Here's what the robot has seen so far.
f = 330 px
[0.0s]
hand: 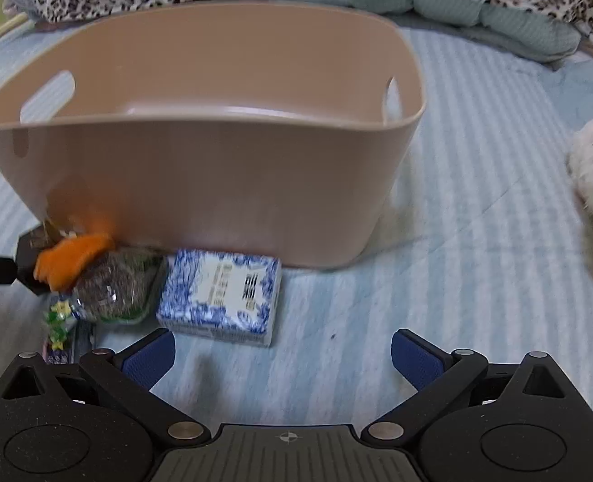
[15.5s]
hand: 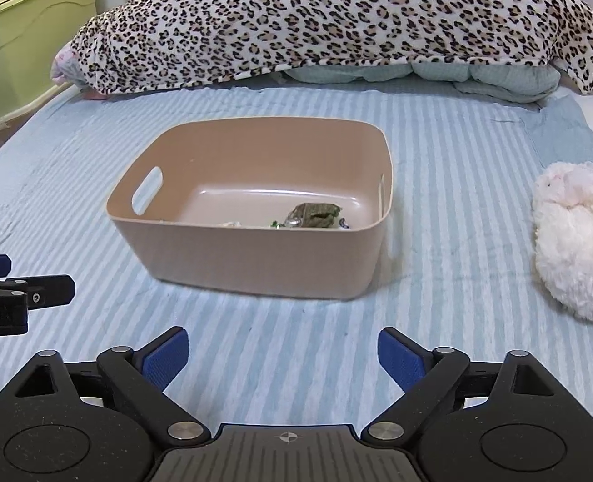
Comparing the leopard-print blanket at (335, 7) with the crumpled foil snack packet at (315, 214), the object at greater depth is the leopard-print blanket.
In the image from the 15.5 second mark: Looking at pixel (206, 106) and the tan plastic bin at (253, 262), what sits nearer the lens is the tan plastic bin at (253, 262).
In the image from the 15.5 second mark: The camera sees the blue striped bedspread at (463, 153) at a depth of 51.6 cm.
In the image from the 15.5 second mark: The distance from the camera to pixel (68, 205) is 51.4 cm.
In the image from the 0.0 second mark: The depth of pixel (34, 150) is 14.0 cm.
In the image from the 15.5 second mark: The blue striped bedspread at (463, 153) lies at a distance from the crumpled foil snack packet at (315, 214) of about 31.5 cm.
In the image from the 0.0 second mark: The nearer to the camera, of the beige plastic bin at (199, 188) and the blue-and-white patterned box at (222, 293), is the beige plastic bin.
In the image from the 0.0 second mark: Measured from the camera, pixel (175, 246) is 20.3 cm away.
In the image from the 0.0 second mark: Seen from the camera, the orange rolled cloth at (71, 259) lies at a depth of 16.7 cm.
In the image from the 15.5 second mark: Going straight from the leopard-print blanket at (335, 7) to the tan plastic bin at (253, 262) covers 58.3 cm.
